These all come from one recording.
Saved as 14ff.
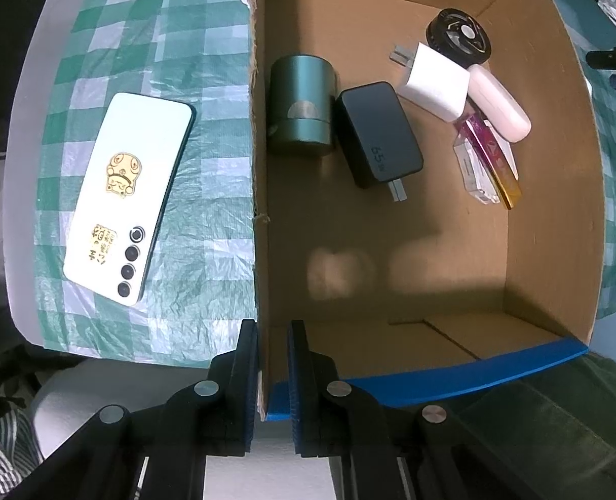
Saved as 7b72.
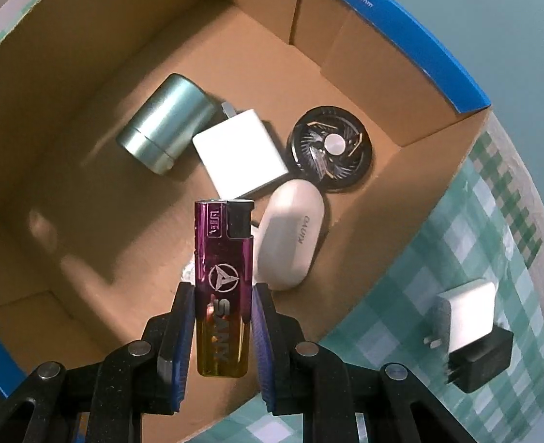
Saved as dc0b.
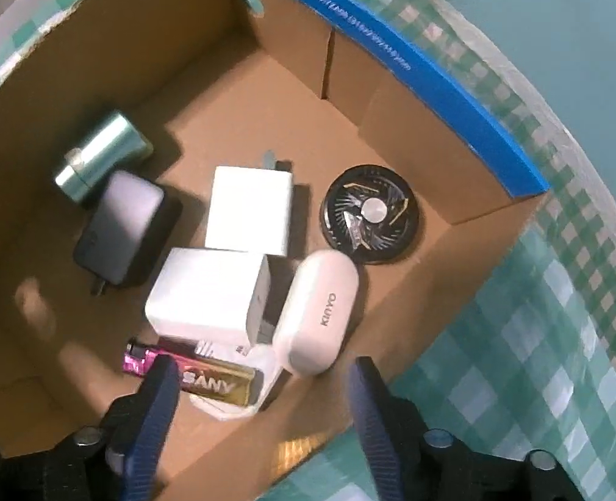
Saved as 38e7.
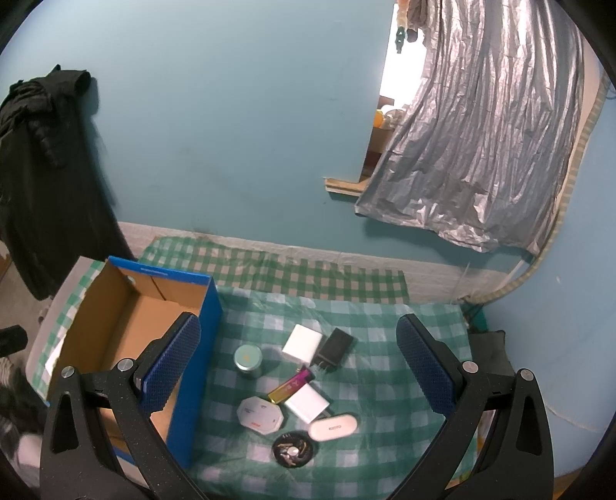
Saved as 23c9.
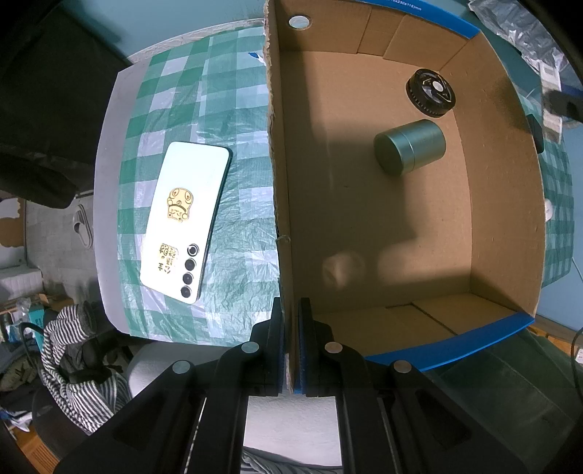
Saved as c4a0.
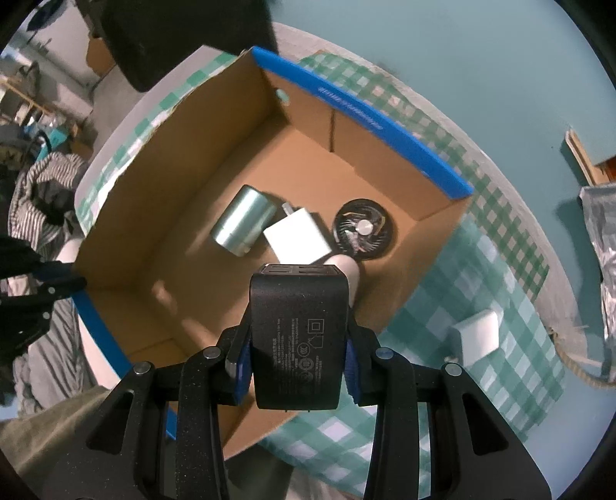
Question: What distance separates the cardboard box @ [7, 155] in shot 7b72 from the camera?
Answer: Close to 15.8 centimetres.

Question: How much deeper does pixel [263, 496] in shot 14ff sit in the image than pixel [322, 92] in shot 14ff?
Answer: About 8.8 centimetres further away.

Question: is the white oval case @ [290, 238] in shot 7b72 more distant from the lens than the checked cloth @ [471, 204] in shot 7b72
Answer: Nope

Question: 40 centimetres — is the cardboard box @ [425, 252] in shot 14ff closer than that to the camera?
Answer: Yep

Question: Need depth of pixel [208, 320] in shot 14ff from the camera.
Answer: Approximately 21.8 centimetres.

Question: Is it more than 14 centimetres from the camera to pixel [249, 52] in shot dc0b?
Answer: Yep

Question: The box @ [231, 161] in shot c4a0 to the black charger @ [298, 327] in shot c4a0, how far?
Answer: Approximately 23.1 centimetres.

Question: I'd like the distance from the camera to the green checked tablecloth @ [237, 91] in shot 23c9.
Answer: It's 19.3 centimetres away.

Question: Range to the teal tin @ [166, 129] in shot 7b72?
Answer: Its depth is about 17.1 centimetres.

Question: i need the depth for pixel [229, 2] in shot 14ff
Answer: Around 19.6 centimetres.

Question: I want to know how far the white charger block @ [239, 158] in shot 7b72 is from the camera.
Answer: About 18.7 centimetres from the camera.

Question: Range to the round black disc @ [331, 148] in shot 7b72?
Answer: About 19.0 centimetres from the camera.

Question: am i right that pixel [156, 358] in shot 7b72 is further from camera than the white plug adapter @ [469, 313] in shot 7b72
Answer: Nope

